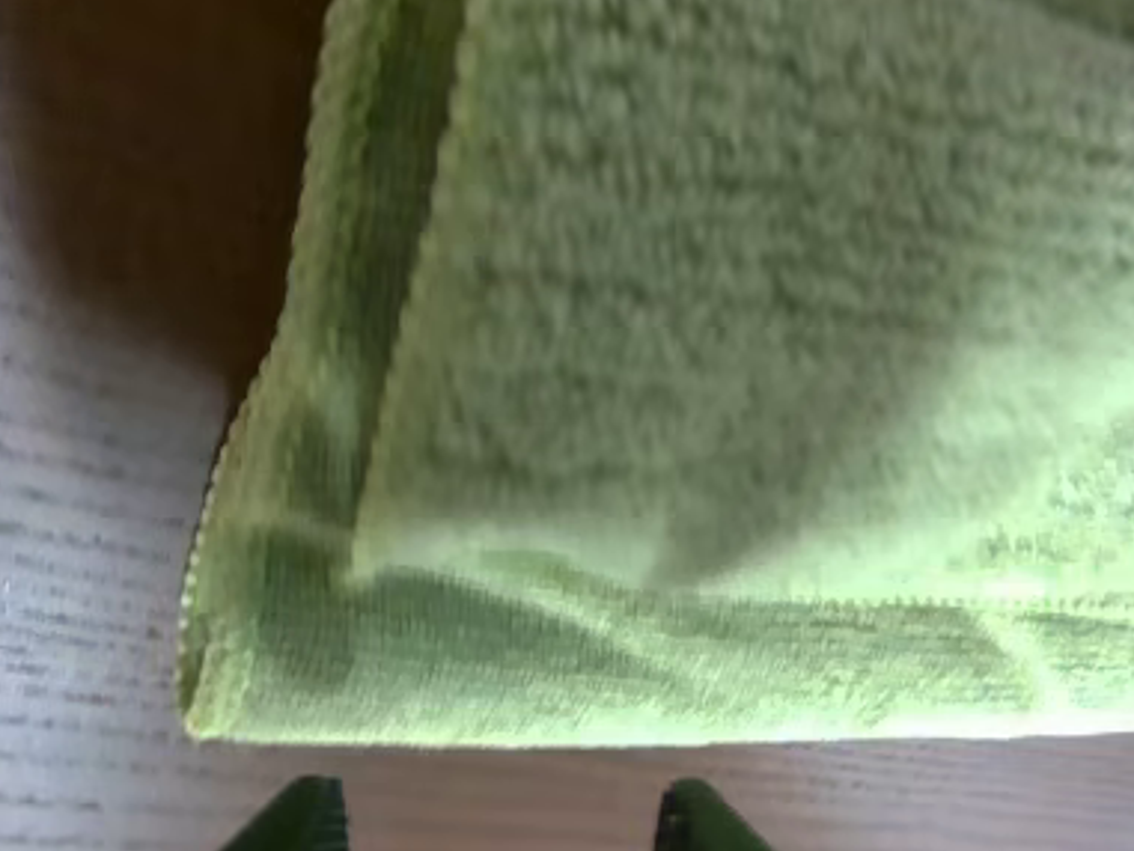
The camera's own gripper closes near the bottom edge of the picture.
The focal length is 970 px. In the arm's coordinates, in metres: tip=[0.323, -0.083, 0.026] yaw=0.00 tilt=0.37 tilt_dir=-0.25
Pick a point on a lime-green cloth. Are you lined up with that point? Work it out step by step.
Lime-green cloth: at (846, 397)
Going straight down, the gripper lands at: (423, 694)
Offset right in the image ≈ 0.049 m
Offset up in the image ≈ 0.032 m
Image right, in the arm's axes = (cos(yaw), sin(yaw)) = (cos(0.00), sin(0.00)) = (1.000, 0.000)
Image up, in the arm's axes = (-sin(yaw), cos(yaw)) = (0.000, 1.000)
Move = offset right × image right + offset up × image up = 0.049 × (1.000, 0.000) + 0.032 × (0.000, 1.000) = (0.049, 0.032) m
New position = tip + move = (0.323, -0.083) + (0.049, 0.032) = (0.372, -0.051) m
Length of the move = √(0.049² + 0.032²) = 0.059 m
Lined up (within 0.02 m)? 0.059 ≥ 0.02, so no
